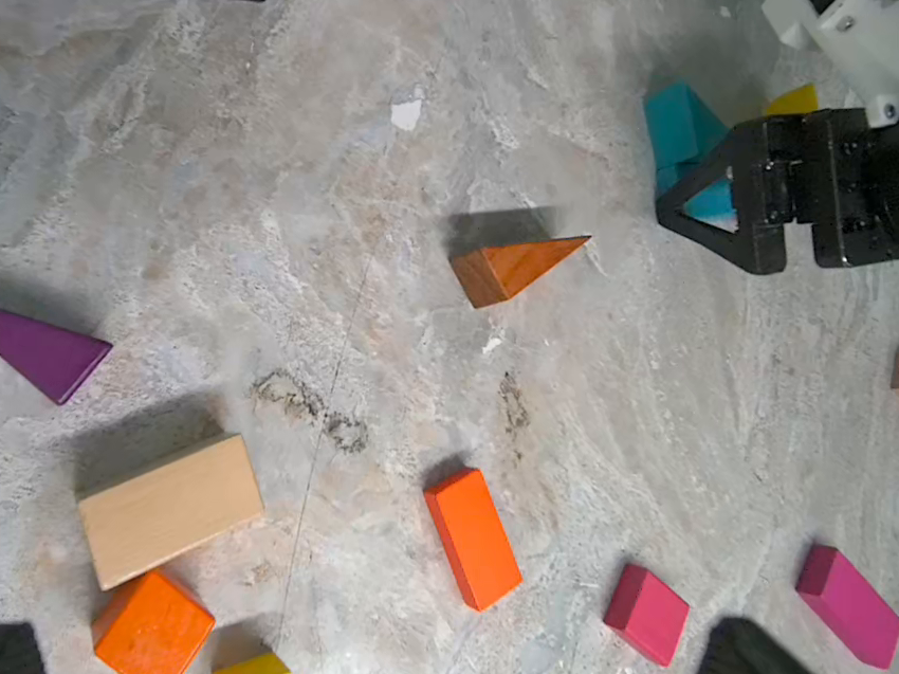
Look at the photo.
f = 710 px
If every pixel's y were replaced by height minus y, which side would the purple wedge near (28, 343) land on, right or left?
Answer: left
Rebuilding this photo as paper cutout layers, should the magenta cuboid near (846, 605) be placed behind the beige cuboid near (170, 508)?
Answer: yes
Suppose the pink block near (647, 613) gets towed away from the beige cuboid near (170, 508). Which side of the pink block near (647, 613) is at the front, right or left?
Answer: right
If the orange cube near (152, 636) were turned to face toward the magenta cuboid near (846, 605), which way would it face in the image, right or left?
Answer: right
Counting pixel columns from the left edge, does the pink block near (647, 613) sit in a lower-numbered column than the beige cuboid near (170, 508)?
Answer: no
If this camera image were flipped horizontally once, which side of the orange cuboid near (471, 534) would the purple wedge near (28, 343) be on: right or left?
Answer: right
